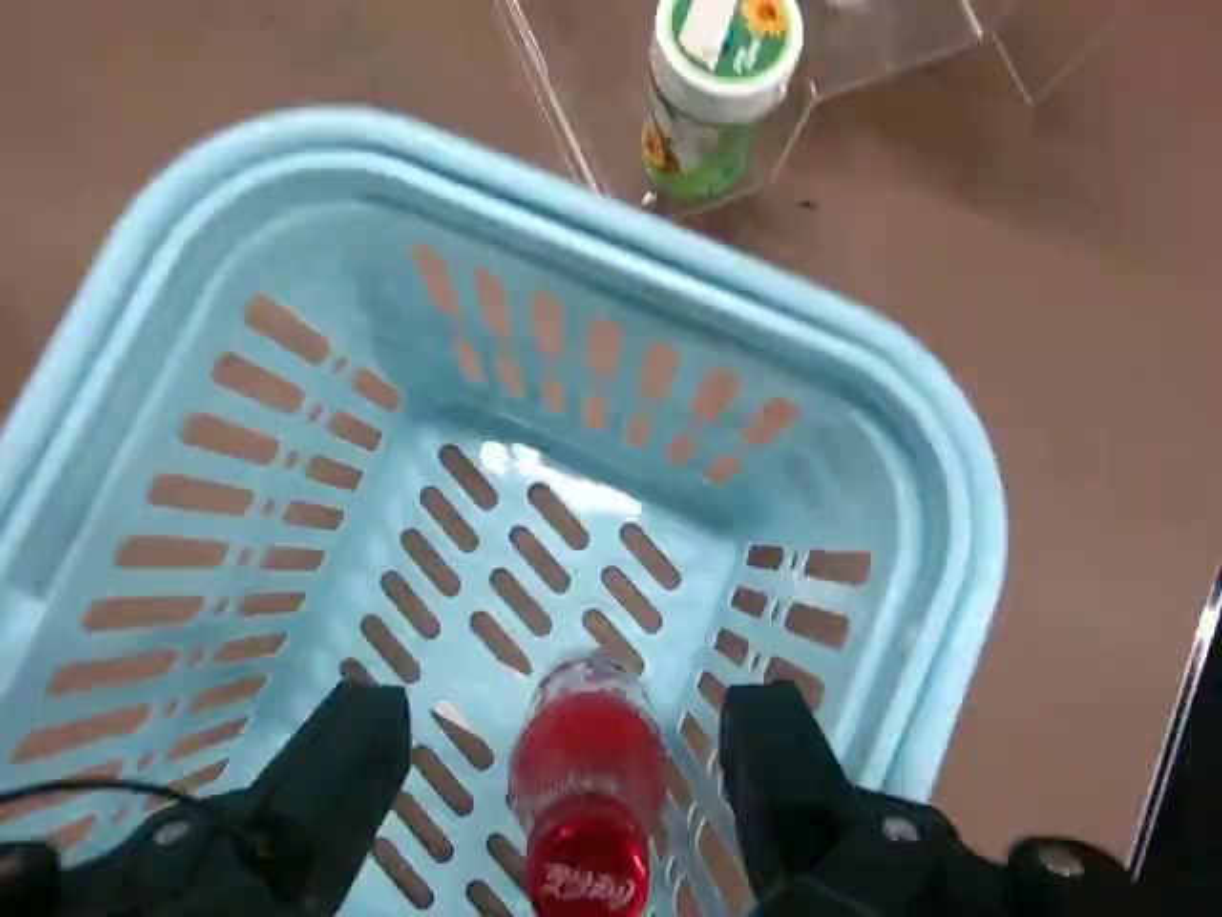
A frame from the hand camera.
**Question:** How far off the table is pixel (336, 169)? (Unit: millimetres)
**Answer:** 177

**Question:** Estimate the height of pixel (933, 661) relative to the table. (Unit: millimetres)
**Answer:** 179

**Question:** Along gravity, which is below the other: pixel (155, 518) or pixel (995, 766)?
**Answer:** pixel (995, 766)

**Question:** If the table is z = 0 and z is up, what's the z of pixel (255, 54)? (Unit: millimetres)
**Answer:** 0

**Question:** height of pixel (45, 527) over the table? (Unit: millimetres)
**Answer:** 175

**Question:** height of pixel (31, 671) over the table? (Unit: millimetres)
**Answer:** 158

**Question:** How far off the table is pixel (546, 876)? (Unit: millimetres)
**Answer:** 183

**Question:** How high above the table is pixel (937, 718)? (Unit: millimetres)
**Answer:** 180

